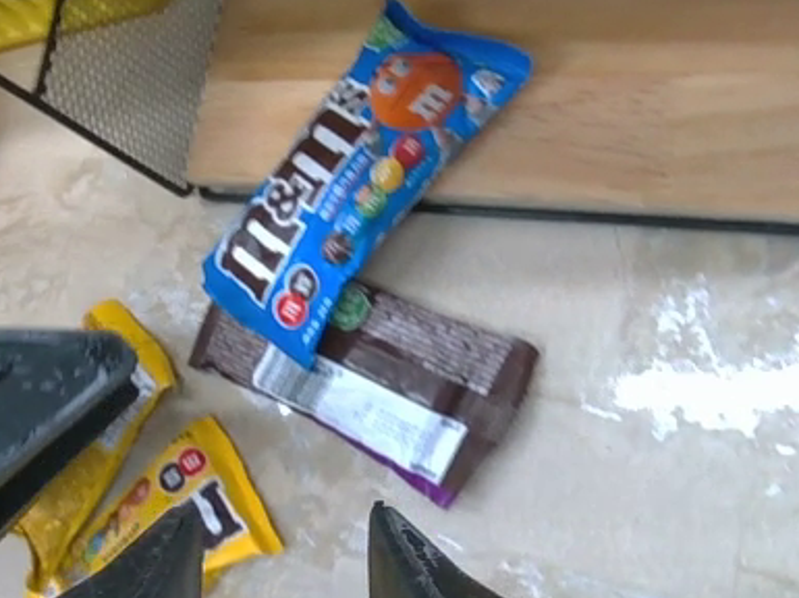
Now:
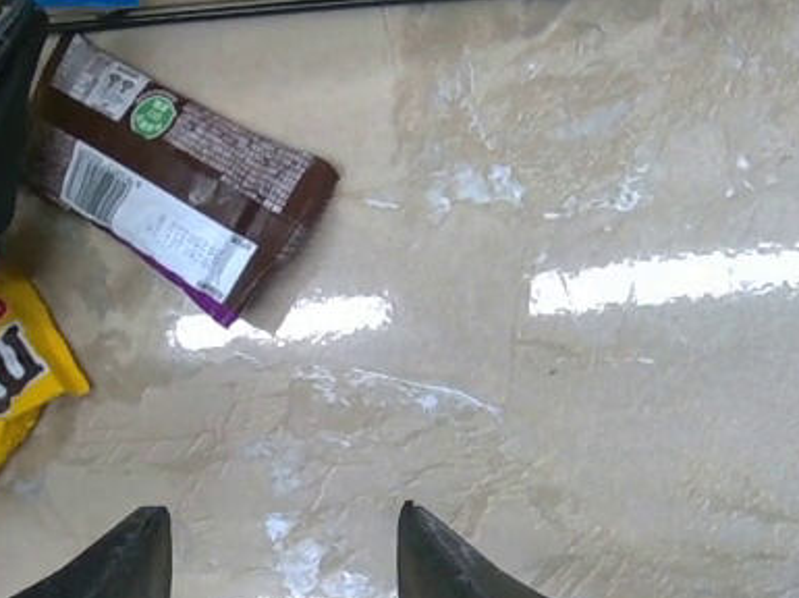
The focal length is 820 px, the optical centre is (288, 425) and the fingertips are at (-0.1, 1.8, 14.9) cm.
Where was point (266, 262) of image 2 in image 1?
[478, 444]
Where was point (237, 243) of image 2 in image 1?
[447, 426]
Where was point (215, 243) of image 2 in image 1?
[425, 427]
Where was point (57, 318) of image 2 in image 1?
[253, 475]
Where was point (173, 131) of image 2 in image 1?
[369, 322]
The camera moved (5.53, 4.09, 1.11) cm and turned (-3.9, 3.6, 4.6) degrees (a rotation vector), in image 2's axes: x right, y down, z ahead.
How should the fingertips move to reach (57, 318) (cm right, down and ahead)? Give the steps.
Match in image 1: (253, 475)
Lens distortion: small
Without the rotation = (253, 475) rotated by (3.9, -3.6, -4.6) degrees = (203, 424)
Disparity in x = 203 - 57 = 146 px
Pixels from centre = 203 - 288 = -85 px
Depth = (focal length * move right - pixels from centre * move ahead) / disparity = (820 * 5.53 - (-85) * 1.11) / 146 = (4534.6 - (-94.35)) / 146 = 4628.95 / 146 = 31.7 cm
Right of the camera = (x - centre x) * depth / focal length = (57 - 288) * 31.7 / 820 = -8.9 cm
Down from the camera = (y - centre y) * depth / focal length = (318 - 425) * 31.7 / 820 = -4.1 cm
Offset = (right, down, depth) - fingertips = (-8.9, -4.1, 31.7) - (-0.1, 1.8, 14.9) = (-8.8, -5.9, 16.8) cm
Would the fingertips close on that exact spot? no
